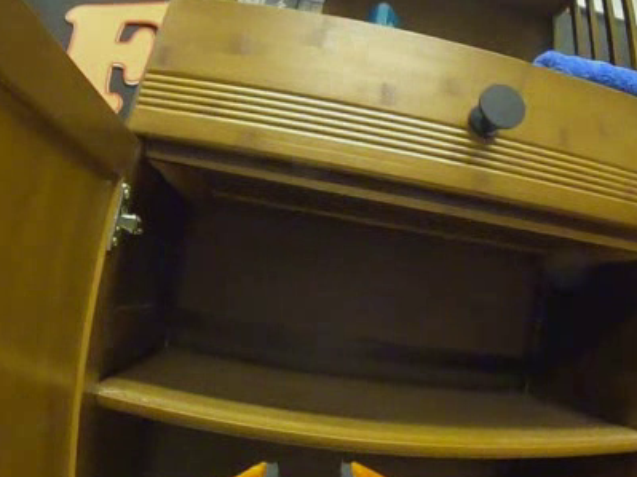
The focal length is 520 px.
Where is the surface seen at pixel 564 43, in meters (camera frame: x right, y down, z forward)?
(0.454, -0.401, 0.798)

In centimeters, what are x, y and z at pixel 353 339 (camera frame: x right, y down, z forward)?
(4.9, 16.0, 70.1)

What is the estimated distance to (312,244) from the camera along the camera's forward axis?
694mm

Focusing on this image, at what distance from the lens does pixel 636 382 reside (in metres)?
0.464

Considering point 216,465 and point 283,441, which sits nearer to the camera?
point 283,441

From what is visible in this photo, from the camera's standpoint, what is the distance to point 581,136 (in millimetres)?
404

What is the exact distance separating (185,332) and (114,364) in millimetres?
237

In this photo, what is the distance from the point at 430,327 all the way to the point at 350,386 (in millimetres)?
174

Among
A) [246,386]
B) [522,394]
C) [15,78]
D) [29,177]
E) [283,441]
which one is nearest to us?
[15,78]

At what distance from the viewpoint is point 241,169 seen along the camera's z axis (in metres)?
0.392

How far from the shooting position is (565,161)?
399 millimetres

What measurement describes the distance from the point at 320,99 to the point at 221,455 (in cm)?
57.6

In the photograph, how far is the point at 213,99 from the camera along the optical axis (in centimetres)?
38.2

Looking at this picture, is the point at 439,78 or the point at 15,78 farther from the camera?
the point at 439,78

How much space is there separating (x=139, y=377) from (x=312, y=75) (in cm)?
35.0

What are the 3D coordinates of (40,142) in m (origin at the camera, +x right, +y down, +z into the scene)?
(-0.137, -0.052, 0.221)

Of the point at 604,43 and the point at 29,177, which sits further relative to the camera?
the point at 604,43

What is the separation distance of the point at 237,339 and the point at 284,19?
1.545ft

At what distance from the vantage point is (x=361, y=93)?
1.287 ft

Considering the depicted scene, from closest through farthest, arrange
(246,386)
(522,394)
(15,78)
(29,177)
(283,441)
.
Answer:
(15,78), (29,177), (283,441), (246,386), (522,394)

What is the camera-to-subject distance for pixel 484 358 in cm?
72.6

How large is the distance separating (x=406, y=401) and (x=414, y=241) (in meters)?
0.264

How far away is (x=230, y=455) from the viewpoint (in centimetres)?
67.3
